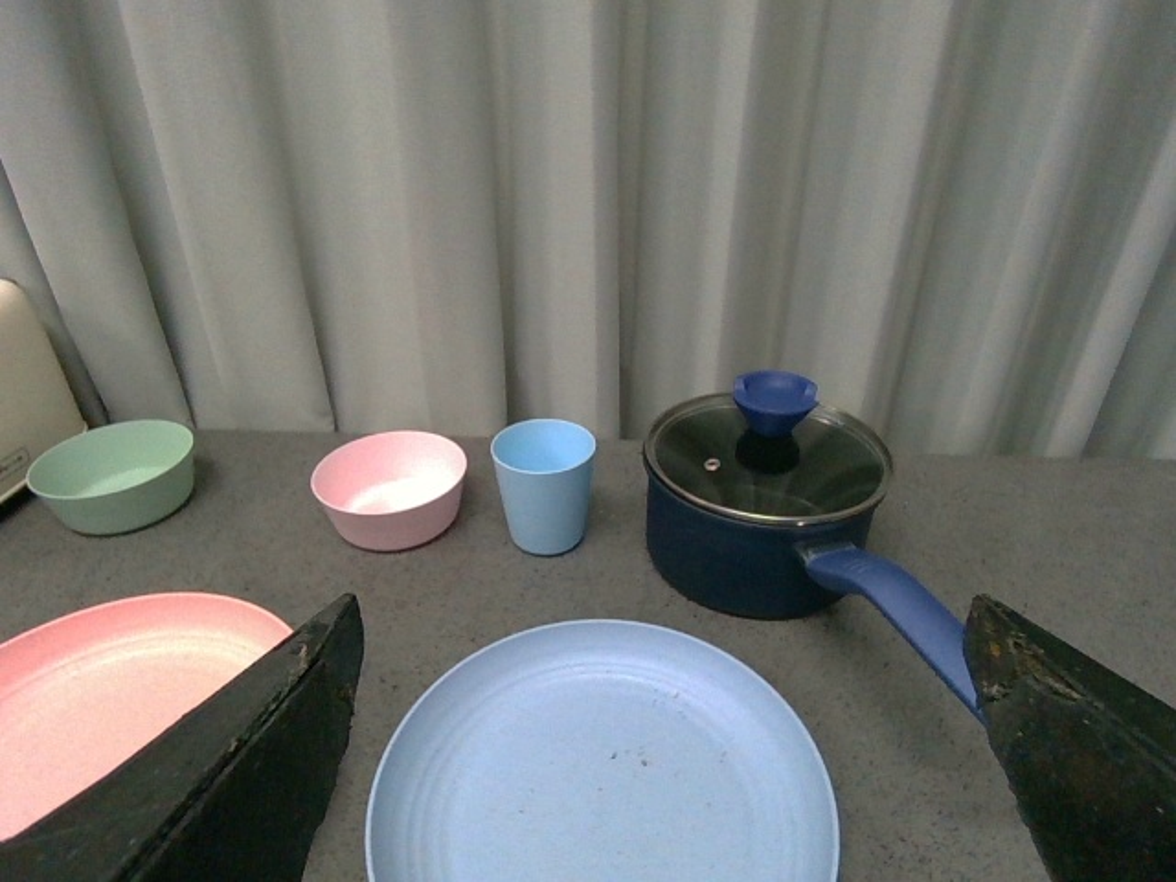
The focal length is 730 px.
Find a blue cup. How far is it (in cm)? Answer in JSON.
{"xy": [541, 531], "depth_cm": 54.6}
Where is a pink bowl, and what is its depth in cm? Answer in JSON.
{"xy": [386, 487], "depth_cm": 62.5}
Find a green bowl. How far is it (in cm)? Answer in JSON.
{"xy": [129, 463], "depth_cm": 64.4}
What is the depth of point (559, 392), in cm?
71.6
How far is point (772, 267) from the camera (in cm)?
68.5
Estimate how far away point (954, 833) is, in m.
0.369
